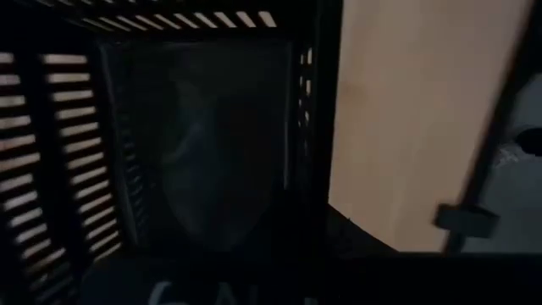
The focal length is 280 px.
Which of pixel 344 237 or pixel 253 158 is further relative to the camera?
pixel 253 158

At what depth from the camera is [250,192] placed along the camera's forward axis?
0.242m

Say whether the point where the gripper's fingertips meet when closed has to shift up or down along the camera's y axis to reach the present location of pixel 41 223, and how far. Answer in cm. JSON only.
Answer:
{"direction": "down", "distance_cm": 2.8}

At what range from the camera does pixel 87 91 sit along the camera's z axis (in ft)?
0.698

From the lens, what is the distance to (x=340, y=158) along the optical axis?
12.09 inches

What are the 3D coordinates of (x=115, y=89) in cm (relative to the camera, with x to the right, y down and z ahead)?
(-13.0, -5.4, 22.4)

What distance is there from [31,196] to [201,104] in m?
0.131

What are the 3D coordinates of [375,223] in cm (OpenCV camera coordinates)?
(12.0, 8.0, 32.0)

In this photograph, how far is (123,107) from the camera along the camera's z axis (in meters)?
0.229

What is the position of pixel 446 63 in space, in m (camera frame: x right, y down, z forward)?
(0.192, -0.100, 0.300)

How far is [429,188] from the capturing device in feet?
1.046

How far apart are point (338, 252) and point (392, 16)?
1.003 feet

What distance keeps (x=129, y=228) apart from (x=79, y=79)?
0.132 meters

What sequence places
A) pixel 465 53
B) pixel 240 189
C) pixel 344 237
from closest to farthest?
pixel 344 237 → pixel 240 189 → pixel 465 53

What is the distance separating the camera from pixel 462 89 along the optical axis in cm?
30.5

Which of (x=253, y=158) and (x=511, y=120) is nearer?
(x=253, y=158)

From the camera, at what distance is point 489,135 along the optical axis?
1.032 ft

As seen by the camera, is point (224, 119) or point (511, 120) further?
point (511, 120)

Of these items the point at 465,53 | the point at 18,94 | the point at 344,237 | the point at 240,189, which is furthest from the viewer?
the point at 465,53

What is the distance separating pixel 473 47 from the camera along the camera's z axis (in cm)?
29.9

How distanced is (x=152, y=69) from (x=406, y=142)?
269mm

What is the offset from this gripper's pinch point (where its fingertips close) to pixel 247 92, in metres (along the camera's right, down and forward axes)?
(-0.030, -0.068, 0.108)

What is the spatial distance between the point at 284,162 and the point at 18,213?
0.185 m

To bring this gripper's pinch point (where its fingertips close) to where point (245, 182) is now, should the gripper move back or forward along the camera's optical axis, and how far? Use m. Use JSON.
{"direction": "forward", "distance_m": 0.131}

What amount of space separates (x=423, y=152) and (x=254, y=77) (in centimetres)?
21.9

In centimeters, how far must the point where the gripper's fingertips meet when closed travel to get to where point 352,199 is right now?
22.3

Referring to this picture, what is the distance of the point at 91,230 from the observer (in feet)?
0.715
